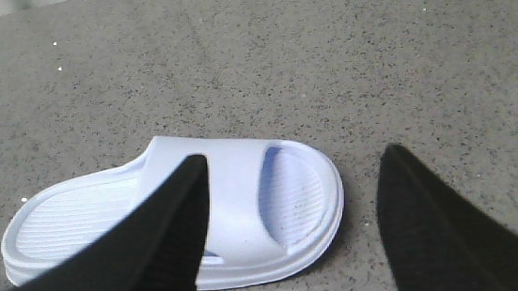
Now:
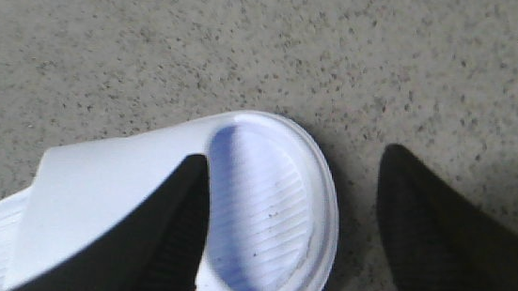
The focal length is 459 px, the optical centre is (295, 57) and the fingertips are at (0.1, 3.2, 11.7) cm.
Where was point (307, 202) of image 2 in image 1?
[323, 198]
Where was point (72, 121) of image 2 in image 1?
[150, 134]
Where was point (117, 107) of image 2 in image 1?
[187, 129]
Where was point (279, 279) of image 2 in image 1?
[296, 241]
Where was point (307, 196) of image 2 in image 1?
[324, 194]
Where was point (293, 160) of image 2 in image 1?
[318, 173]
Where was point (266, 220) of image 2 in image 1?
[293, 209]
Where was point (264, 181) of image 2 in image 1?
[294, 186]
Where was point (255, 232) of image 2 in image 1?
[284, 216]
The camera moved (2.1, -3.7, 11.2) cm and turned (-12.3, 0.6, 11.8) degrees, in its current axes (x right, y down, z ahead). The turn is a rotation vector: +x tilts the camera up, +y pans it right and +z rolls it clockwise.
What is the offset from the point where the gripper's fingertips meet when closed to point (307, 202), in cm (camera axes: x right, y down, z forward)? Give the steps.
Same point in image 1: (323, 198)
Lens distortion: small
With the camera's turn undone = (323, 198) rotated by (12.3, -0.6, -11.8) degrees = (334, 88)
Shift in y = 88 - 202 = -114 px
Pixels from centre = 88 - 57 = 31 px
Depth = (focal length · move down - pixels from centre · move ahead) / shift = (459 · (-3.7) - 31 · 11.2) / (-114) = (-1698.3 - 347.2) / (-114) = -2045.5 / (-114) = 17.9 cm
Right of the camera = (x - centre x) · depth / focal length = (307 - 295) · 17.9 / 459 = 0.5 cm
Down from the camera = (y - centre y) · depth / focal length = (202 - 57) · 17.9 / 459 = 5.7 cm
From the fingertips = (right, down, depth) - fingertips = (0.5, 5.7, 17.9) - (0.1, 3.2, 11.7) = (0.4, 2.5, 6.2) cm
Would the fingertips close on that exact spot? no
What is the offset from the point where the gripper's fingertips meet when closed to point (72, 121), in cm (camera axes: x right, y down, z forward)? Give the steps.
Same point in image 1: (150, 134)
Lens distortion: small
With the camera's turn undone = (150, 134) rotated by (12.3, -0.6, -11.8) degrees = (156, 64)
Shift in x = 156 - 72 = 84 px
Pixels from centre = 156 - 295 = -139 px
Depth = (focal length · move right - pixels from centre · move ahead) / shift = (459 · 2.1 - (-139) · 11.2) / 84 = (963.9 - (-1556.8)) / 84 = 2520.7 / 84 = 30.0 cm
Right of the camera ≈ -14.4 cm
Down from the camera ≈ 4.1 cm
From the fingertips = (right, down, depth) - fingertips = (-14.4, 4.1, 30.0) - (0.1, 3.2, 11.7) = (-14.5, 0.9, 18.3) cm
Would the fingertips close on that exact spot? no
